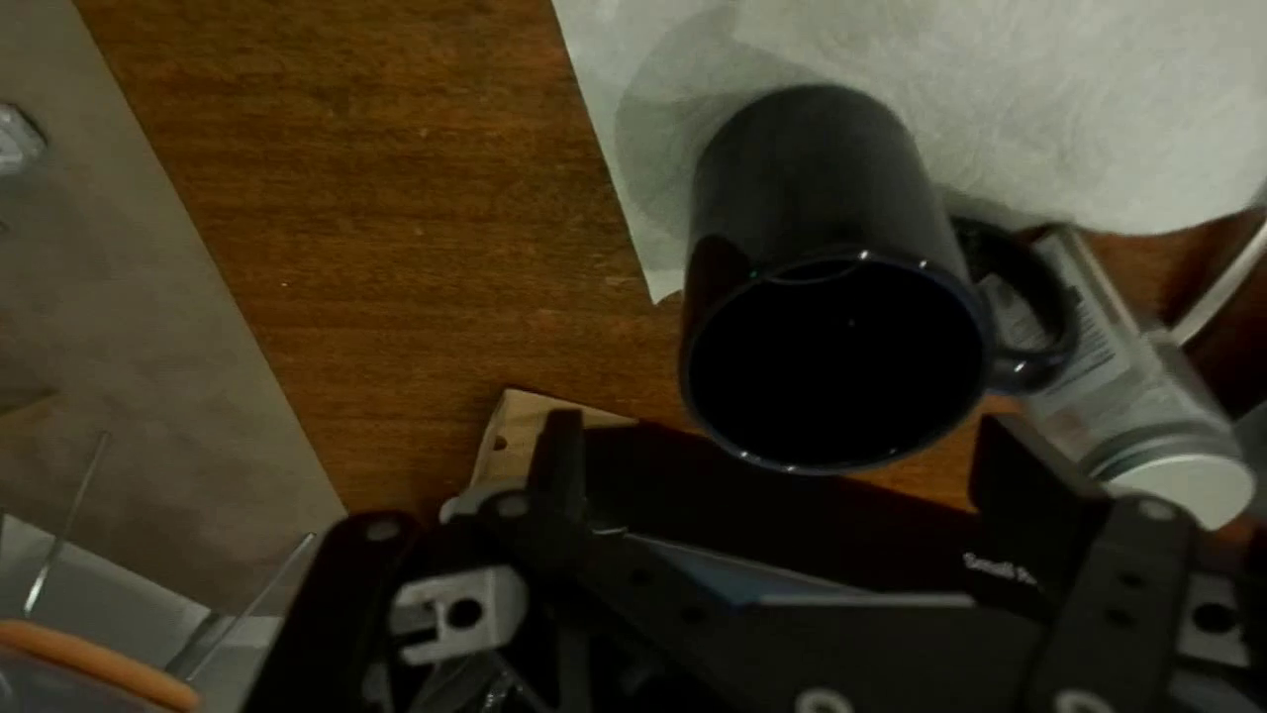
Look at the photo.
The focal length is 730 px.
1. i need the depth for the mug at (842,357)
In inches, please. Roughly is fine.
Roughly 9 in
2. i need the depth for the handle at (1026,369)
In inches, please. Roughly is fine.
Roughly 8 in
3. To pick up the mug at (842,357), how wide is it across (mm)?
Roughly 111 mm
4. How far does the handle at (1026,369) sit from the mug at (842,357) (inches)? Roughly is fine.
Roughly 2 in
